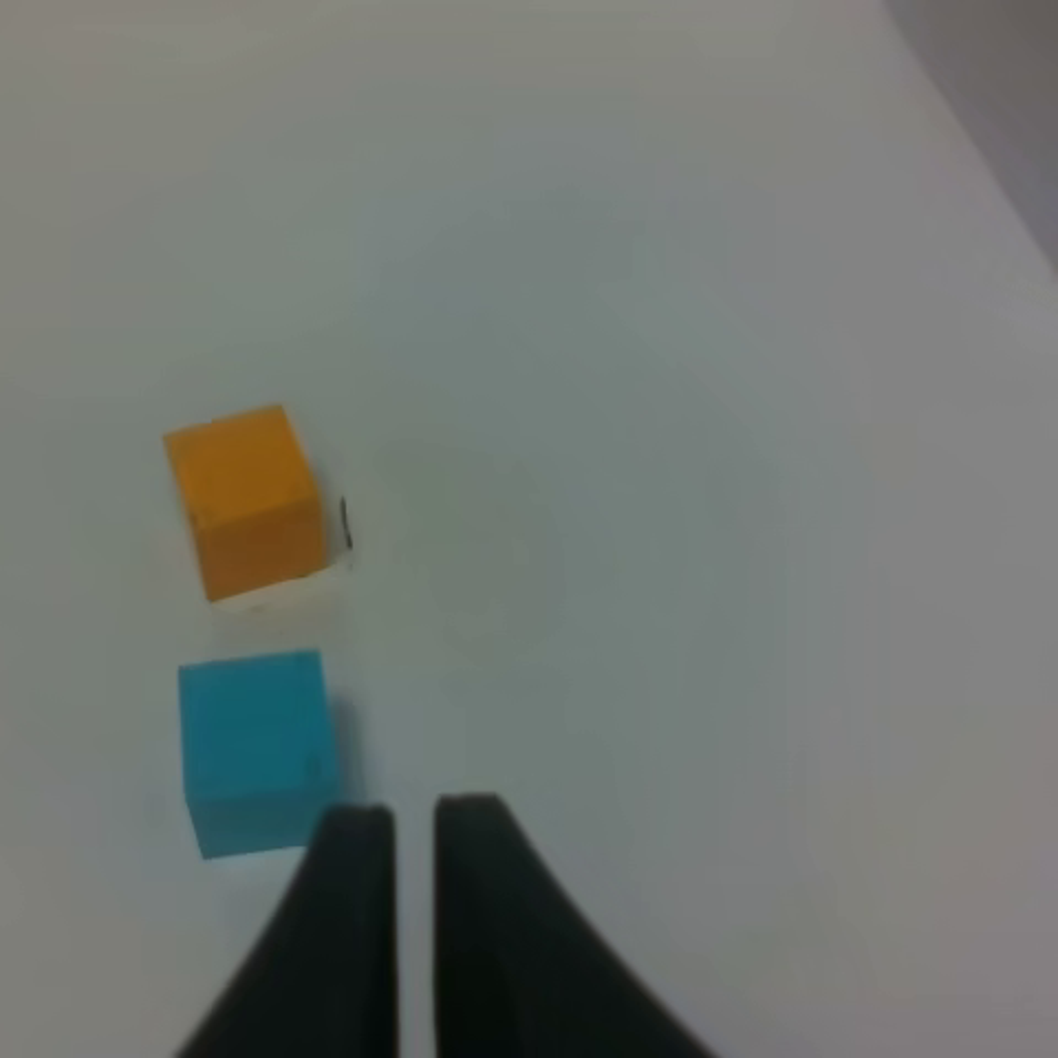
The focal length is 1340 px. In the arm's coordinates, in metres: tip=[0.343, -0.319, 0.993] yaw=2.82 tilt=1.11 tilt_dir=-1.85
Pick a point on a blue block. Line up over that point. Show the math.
Blue block: pixel (261, 781)
Spot straight below the gripper: below the picture
Error right in the picture ~ -0.036 m
Error up in the picture ~ 0.123 m
Picture right, in the arm's axes = (cos(yaw), sin(yaw)) = (cos(2.82), sin(2.82)) = (-0.949, 0.316)
Picture up, in the arm's axes = (-sin(yaw), cos(yaw)) = (-0.316, -0.949)
Move = error right * picture right + error up * picture up = -0.036 * (-0.949, 0.316) + 0.123 * (-0.316, -0.949) = (-0.005, -0.128) m
Goal = tip + move = (0.343, -0.319) + (-0.005, -0.128) = (0.338, -0.447) m
Length of the move = sqrt((-0.005)**2 + (-0.128)**2) = 0.128 m
Already lined up (within 0.02 m)? 0.128 >= 0.02, so no
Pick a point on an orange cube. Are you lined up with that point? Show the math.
Orange cube: pixel (243, 472)
Spot straight below the gripper: below the picture
Error right in the picture ~ -0.043 m
Error up in the picture ~ 0.224 m
Picture right, in the arm's axes = (cos(yaw), sin(yaw)) = (cos(2.82), sin(2.82)) = (-0.949, 0.316)
Picture up, in the arm's axes = (-sin(yaw), cos(yaw)) = (-0.316, -0.949)
Move = error right * picture right + error up * picture up = -0.043 * (-0.949, 0.316) + 0.224 * (-0.316, -0.949) = (-0.030, -0.226) m
Goal = tip + move = (0.343, -0.319) + (-0.030, -0.226) = (0.313, -0.545) m
Length of the move = sqrt((-0.030)**2 + (-0.226)**2) = 0.228 m
Lined up (within 0.02 m)? 0.228 >= 0.02, so no
